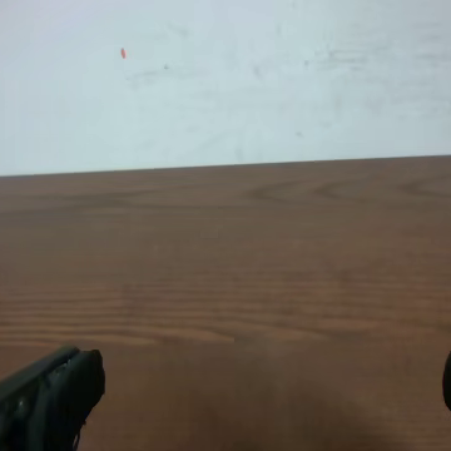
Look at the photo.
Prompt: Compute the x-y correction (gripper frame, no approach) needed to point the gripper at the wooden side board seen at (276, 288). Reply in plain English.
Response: It's 0.1 centimetres left and 14.4 centimetres down in the gripper's frame.

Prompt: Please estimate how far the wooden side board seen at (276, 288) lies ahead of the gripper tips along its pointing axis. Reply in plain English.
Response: 24.0 centimetres forward.

